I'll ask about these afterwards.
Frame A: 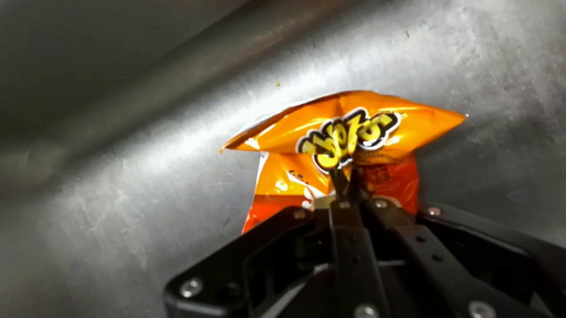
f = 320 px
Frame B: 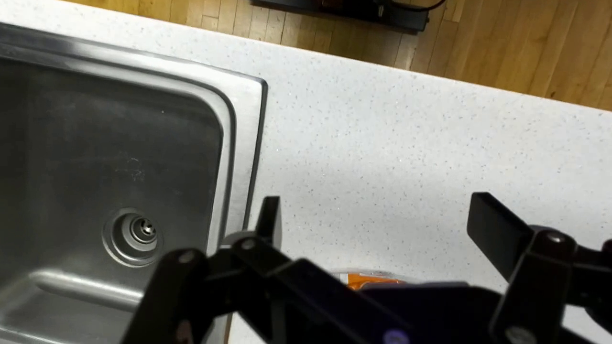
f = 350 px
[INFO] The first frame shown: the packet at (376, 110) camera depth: 137 mm.
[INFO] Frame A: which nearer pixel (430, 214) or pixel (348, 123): Pixel (430, 214).
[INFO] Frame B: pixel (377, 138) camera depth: 422 mm.
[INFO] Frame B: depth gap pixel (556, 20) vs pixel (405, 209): 712 mm.
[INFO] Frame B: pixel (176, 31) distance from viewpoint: 417 mm.
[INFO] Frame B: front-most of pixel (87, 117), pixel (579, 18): Pixel (87, 117).
